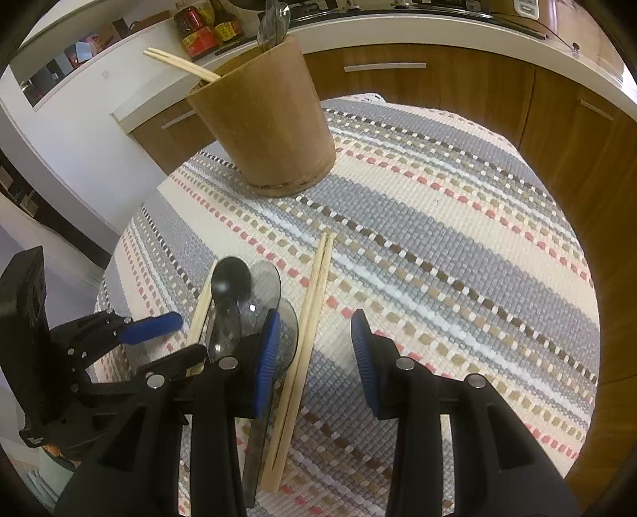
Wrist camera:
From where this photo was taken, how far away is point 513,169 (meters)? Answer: around 0.165 meters
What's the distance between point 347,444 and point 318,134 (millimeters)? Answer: around 229 millimeters
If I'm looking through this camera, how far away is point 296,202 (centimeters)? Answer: around 21.5 centimeters
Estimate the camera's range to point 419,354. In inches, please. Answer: around 5.2 inches
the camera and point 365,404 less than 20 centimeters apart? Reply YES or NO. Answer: YES
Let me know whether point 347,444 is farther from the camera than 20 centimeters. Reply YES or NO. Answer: NO
